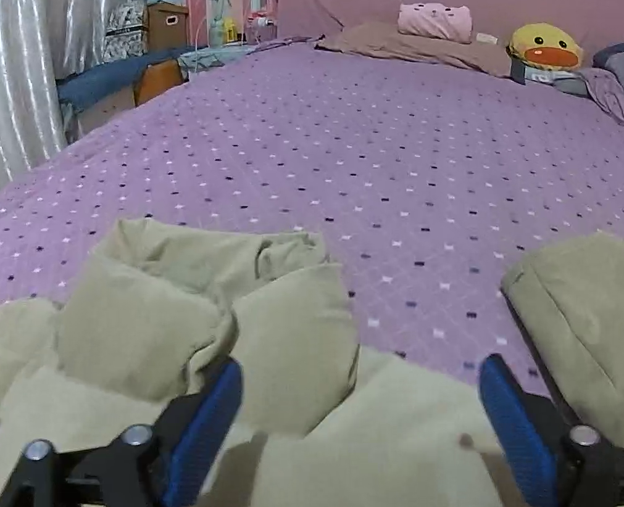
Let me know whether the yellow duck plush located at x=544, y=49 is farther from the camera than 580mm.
yep
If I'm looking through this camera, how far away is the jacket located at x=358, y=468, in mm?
149mm
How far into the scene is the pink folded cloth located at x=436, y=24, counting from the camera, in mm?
1214mm
